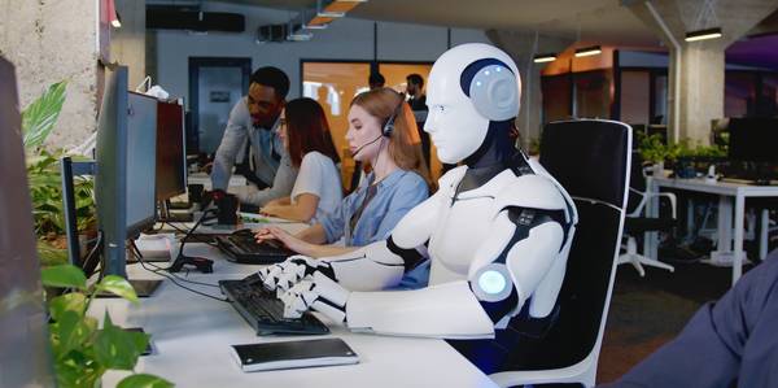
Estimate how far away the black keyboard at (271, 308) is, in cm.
176.0
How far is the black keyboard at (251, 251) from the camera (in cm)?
271.7
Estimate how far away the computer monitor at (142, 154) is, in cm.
210.2
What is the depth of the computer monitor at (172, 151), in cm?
304.7
